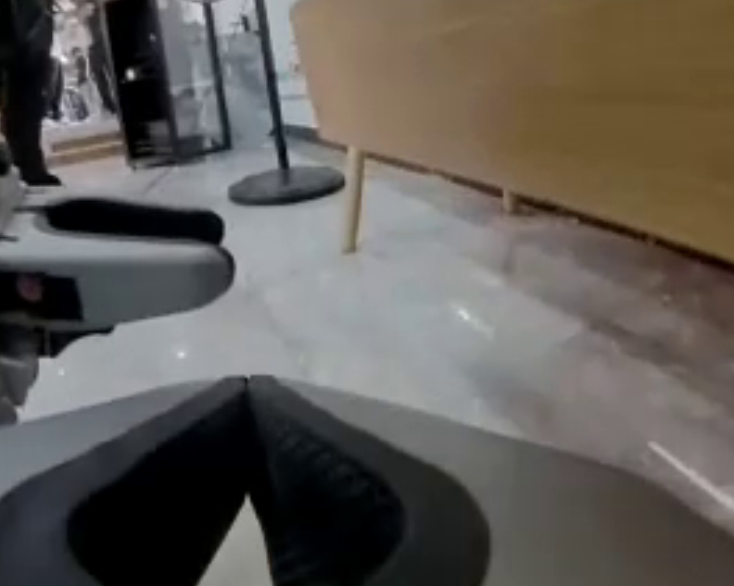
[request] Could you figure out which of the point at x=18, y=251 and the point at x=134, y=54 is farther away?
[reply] the point at x=134, y=54
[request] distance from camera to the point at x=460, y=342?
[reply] approx. 0.59 m
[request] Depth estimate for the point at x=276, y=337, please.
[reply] approx. 0.65 m
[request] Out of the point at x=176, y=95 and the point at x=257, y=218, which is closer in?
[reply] the point at x=257, y=218
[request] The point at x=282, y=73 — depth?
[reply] approx. 2.16 m
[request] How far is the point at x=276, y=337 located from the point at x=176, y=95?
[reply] approx. 2.02 m
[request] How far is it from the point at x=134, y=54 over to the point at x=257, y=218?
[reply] approx. 1.62 m
